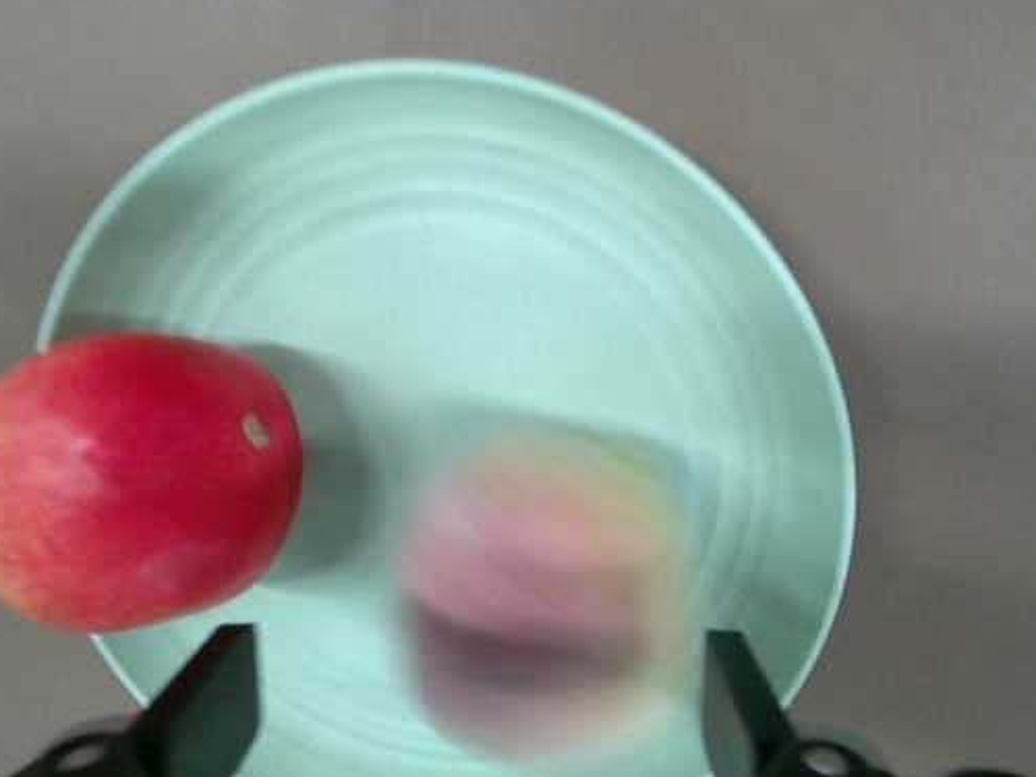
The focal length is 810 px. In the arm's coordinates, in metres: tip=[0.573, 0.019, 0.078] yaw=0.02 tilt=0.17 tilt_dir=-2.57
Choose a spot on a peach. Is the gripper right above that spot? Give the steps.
Peach: at (539, 591)
Going straight down, the gripper lands at: (530, 528)
Offset right in the picture ≈ 0.003 m
Offset up in the picture ≈ -0.017 m
Picture right, in the arm's axes = (cos(yaw), sin(yaw)) = (cos(0.02), sin(0.02)) = (1.000, 0.020)
Picture up, in the arm's axes = (-sin(yaw), cos(yaw)) = (-0.020, 1.000)
Move = offset right · picture right + offset up · picture up = 0.003 · (1.000, 0.020) + (-0.017) · (-0.020, 1.000) = (0.003, -0.017) m
Goal = tip + move = (0.573, 0.019) + (0.003, -0.017) = (0.576, 0.002) m
Length of the move = √(0.003² + (-0.017)²) = 0.017 m
Lined up (within 0.02 m)? 0.017 < 0.02, so yes
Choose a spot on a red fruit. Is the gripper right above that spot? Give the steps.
Red fruit: at (125, 475)
Going straight down, the gripper lands at: (530, 528)
Offset right in the picture ≈ -0.076 m
Offset up in the picture ≈ 0.036 m
Picture right, in the arm's axes = (cos(yaw), sin(yaw)) = (cos(0.02), sin(0.02)) = (1.000, 0.020)
Picture up, in the arm's axes = (-sin(yaw), cos(yaw)) = (-0.020, 1.000)
Move = offset right · picture right + offset up · picture up = -0.076 · (1.000, 0.020) + 0.036 · (-0.020, 1.000) = (-0.077, 0.034) m
Goal = tip + move = (0.573, 0.019) + (-0.077, 0.034) = (0.496, 0.053) m
Length of the move = √((-0.077)² + 0.034²) = 0.084 m
Lined up (within 0.02 m)? 0.084 ≥ 0.02, so no
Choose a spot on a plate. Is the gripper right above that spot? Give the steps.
Plate: at (452, 231)
Going straight down, the gripper lands at: (530, 528)
Offset right in the picture ≈ -0.021 m
Offset up in the picture ≈ 0.082 m
Picture right, in the arm's axes = (cos(yaw), sin(yaw)) = (cos(0.02), sin(0.02)) = (1.000, 0.020)
Picture up, in the arm's axes = (-sin(yaw), cos(yaw)) = (-0.020, 1.000)
Move = offset right · picture right + offset up · picture up = -0.021 · (1.000, 0.020) + 0.082 · (-0.020, 1.000) = (-0.023, 0.082) m
Goal = tip + move = (0.573, 0.019) + (-0.023, 0.082) = (0.550, 0.101) m
Length of the move = √((-0.023)² + 0.082²) = 0.085 m
Lined up (within 0.02 m)? 0.085 ≥ 0.02, so no
